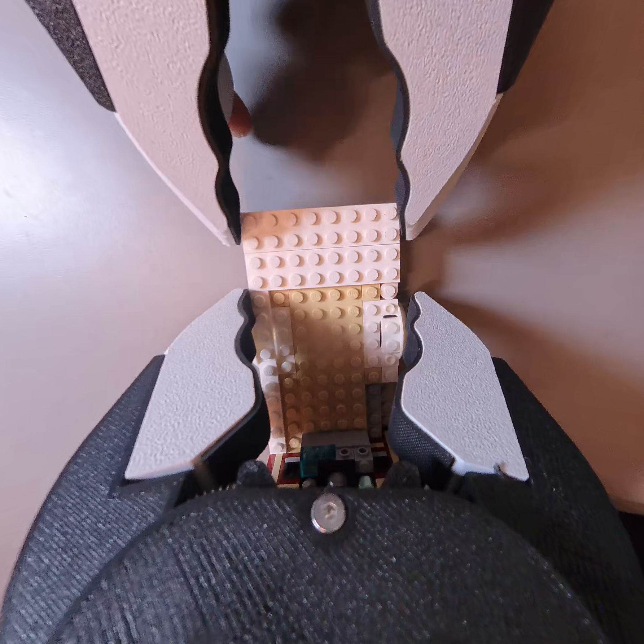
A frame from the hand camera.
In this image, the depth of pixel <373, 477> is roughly 12.7cm.
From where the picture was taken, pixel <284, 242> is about 12.0cm away.
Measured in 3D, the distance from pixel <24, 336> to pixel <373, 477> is 18.4cm.
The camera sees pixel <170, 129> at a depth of 7.7cm.
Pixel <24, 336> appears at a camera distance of 15.2cm.
